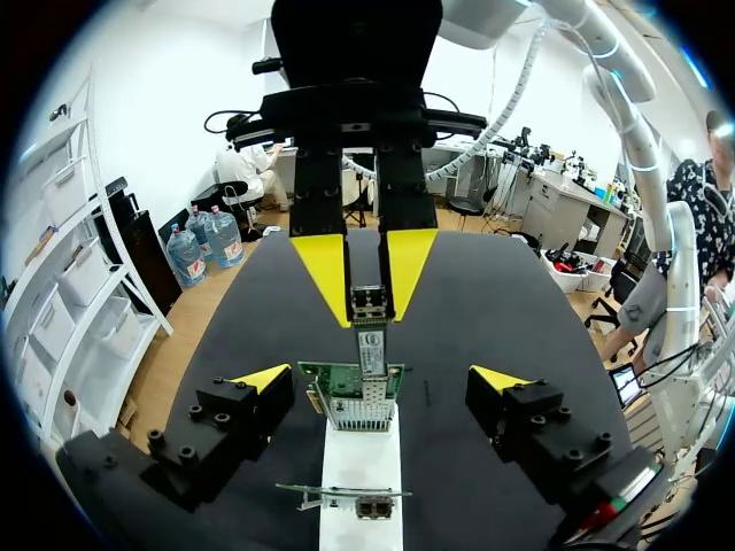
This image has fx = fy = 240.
<question>Need the farther of the optical module at (371, 338) and the network card at (333, 382) from the camera.</question>
<answer>The network card</answer>
<question>What's the camera depth reading for the surface at (448, 287)?</question>
<answer>About 16.7 in</answer>
<question>What depth does the camera see the surface at (343, 295) at?</question>
<answer>About 4.2 in</answer>
<question>What depth does the camera see the surface at (528, 109) at?</question>
<answer>About 76.4 in</answer>
<question>How far away from the viewer does the surface at (558, 211) sit?</question>
<answer>About 55.2 in</answer>
<question>The network card at (333, 382) is how far from the optical module at (371, 338)?</question>
<answer>About 2.4 in</answer>
<question>Tell me if the surface at (247, 178) is beyond 150 in from the camera. Write 1 for yes and 0 for no.</question>
<answer>0</answer>
